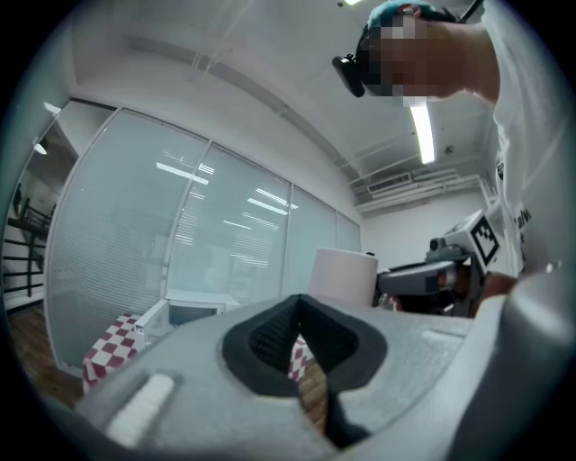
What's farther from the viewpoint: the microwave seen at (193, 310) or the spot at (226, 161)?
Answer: the spot at (226, 161)
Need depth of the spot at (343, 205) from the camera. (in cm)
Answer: 302.0 cm
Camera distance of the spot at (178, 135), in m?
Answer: 1.050 m
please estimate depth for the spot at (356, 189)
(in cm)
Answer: 351.1 cm
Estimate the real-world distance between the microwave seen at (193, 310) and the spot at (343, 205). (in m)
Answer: 3.222 m
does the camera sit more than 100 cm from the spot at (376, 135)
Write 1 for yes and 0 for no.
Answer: 1
